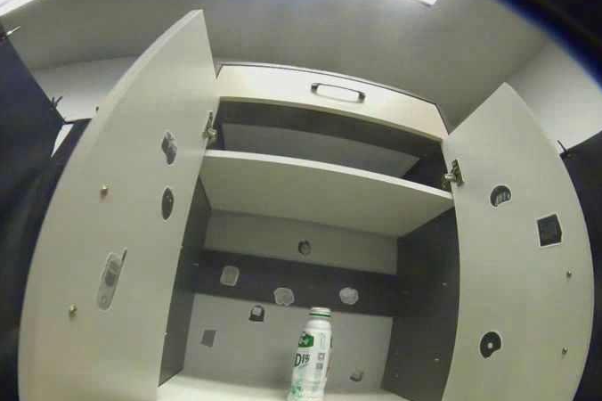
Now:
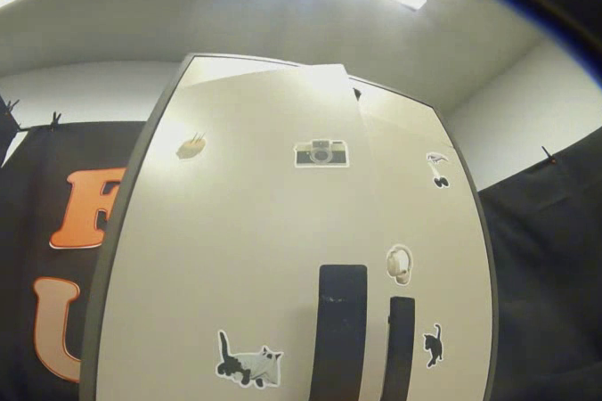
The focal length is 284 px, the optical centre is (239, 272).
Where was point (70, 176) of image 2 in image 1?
hidden
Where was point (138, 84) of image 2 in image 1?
hidden
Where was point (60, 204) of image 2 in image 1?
hidden
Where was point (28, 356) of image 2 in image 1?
hidden
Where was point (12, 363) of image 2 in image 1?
hidden
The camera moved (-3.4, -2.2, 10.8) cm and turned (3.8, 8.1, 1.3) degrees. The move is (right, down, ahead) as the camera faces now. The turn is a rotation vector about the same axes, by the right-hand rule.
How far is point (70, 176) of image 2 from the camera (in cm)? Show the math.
Same point in image 1: hidden, so can't triangulate
Estimated depth ≈ 73.0 cm
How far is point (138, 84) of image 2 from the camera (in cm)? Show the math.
Same point in image 1: hidden, so can't triangulate
Estimated depth ≈ 106.7 cm
